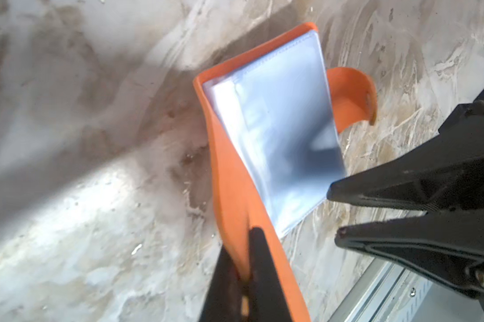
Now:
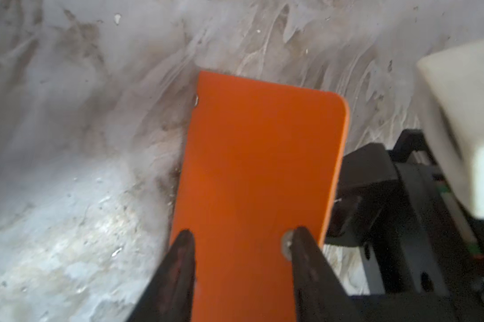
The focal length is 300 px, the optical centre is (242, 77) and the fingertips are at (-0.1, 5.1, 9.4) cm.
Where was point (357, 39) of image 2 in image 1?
out of view
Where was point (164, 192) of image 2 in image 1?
[178, 181]
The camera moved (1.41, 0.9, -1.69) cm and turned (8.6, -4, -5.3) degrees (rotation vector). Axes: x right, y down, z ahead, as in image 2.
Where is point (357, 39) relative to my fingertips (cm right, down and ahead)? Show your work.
In image 1: out of view, so can't triangulate
Estimated depth ~ 22.4 cm
Right of the camera ~ 8.5 cm
Down from the camera ~ -2.6 cm
Offset = (right, down, depth) - fingertips = (8.5, -2.6, 22.4) - (-0.1, 5.1, 9.4) = (8.6, -7.7, 13.0) cm
If I closed now, would that point be between the fingertips? no
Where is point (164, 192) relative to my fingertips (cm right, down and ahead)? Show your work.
In image 1: (178, 181)
Lens distortion: small
Without the rotation = (178, 181) rotated by (-8.6, 4, 5.3) degrees = (184, 227)
Shift in y = 227 - 192 = 35 px
Pixels from centre = 227 - 77 = 150 px
Depth = (focal length * move down - pixels from centre * move ahead) / shift = (300 * 0.9 - 150 * (-1.69)) / 35 = (270 - (-253.5)) / 35 = 523.5 / 35 = 15.0 cm
Right of the camera ~ -3.9 cm
Down from the camera ~ 5.4 cm
Offset = (right, down, depth) - fingertips = (-3.9, 5.4, 15.0) - (-0.1, 5.1, 9.4) = (-3.8, 0.3, 5.6) cm
If I closed now, would that point be between the fingertips? no
